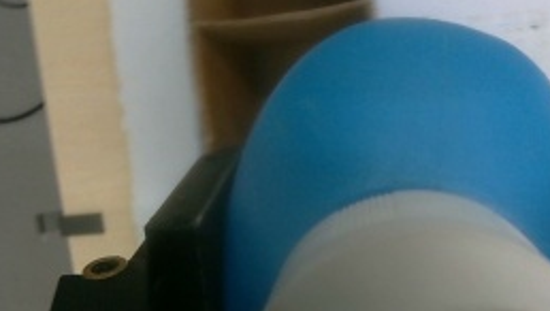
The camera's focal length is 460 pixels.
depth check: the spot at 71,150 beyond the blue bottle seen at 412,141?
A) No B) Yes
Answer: B) Yes
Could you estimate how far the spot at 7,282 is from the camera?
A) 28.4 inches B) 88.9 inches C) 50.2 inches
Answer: C) 50.2 inches
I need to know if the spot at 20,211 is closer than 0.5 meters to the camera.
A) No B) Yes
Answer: A) No
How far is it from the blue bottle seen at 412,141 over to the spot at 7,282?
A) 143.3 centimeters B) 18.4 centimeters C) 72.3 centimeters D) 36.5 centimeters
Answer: A) 143.3 centimeters
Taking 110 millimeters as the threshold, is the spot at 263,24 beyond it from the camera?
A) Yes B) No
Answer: A) Yes
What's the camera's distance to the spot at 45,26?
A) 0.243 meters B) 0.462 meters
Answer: B) 0.462 meters
